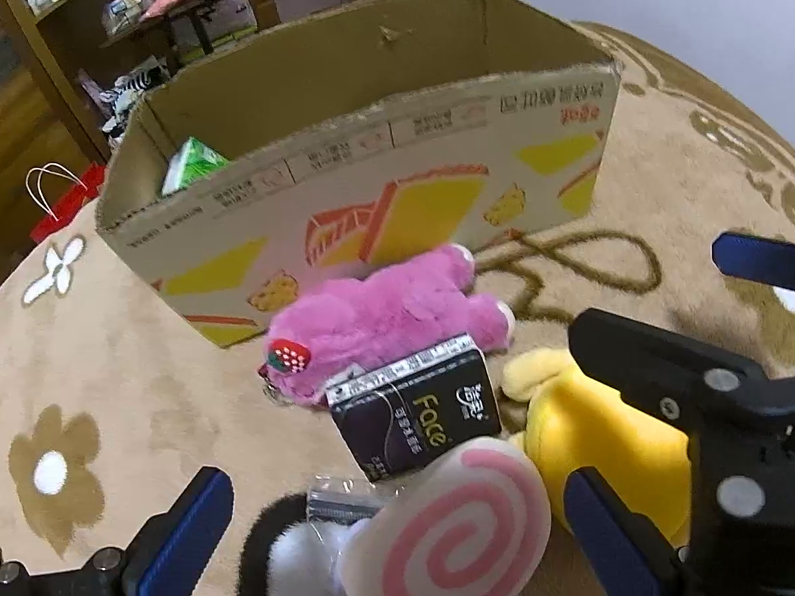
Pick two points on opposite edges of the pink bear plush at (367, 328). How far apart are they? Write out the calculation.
Actual size: about 10.2 cm
Edge pixels: (266, 359), (482, 294)
Size in pixels = sqrt((482 - 266)^2 + (359 - 294)^2) = 226 px
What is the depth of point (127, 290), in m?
0.258
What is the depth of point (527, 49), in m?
0.195
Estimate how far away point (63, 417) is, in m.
0.221
